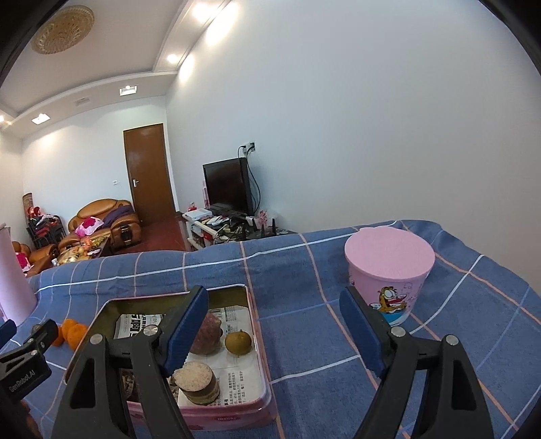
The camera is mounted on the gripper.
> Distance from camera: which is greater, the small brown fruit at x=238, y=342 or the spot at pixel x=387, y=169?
spot at pixel x=387, y=169
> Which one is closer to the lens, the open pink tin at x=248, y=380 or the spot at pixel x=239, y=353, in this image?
open pink tin at x=248, y=380
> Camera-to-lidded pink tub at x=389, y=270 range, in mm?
166
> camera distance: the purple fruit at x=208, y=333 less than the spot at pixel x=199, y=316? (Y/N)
N.
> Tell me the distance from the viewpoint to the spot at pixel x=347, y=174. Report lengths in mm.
976
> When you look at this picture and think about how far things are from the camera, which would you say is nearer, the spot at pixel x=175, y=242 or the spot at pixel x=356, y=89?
spot at pixel x=356, y=89
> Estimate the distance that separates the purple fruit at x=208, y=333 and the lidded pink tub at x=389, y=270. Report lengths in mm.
178
